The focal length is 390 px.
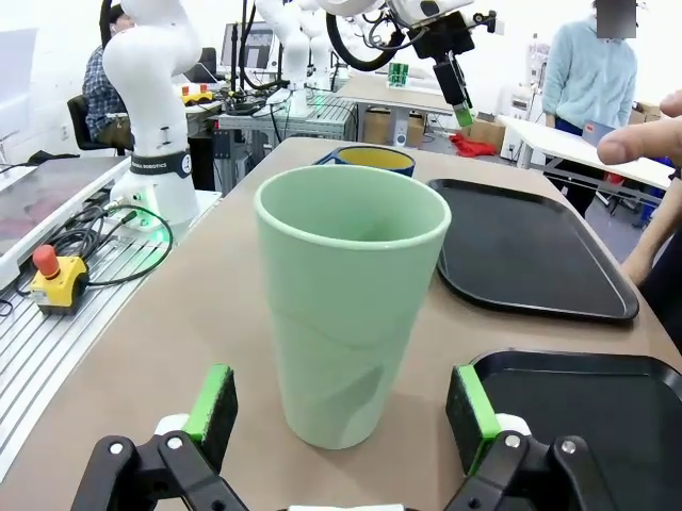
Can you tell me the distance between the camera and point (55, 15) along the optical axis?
1832 millimetres

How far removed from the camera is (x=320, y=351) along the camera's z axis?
17.3 cm

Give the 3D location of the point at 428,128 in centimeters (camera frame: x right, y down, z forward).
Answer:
(98.4, -156.0, 416.4)

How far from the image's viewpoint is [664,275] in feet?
1.275

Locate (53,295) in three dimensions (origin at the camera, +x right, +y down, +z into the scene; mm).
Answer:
(-432, 46, 462)

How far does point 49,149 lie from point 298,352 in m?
3.127

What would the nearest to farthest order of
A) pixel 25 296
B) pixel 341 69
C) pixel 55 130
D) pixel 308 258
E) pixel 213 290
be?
pixel 308 258 < pixel 213 290 < pixel 25 296 < pixel 55 130 < pixel 341 69

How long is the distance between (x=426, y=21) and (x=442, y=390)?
479mm

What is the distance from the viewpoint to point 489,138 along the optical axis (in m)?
4.170

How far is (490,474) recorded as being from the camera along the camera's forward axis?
75 mm

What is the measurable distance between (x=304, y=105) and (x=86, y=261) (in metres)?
1.361

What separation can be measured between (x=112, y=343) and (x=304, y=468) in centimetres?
20.0

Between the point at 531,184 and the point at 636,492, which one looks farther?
the point at 531,184

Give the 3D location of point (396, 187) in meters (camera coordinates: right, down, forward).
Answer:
(0.029, -0.041, 0.205)

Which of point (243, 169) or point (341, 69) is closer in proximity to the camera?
point (243, 169)

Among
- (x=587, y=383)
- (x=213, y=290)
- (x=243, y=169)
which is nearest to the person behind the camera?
(x=587, y=383)

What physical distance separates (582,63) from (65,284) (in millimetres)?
2048

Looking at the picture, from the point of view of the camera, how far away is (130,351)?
288 mm

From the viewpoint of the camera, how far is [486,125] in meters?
4.079

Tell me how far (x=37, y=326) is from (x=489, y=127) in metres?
4.571

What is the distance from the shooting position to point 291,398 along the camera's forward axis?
21.5 cm

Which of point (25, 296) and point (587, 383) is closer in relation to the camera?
point (587, 383)

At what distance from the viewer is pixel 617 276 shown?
419mm
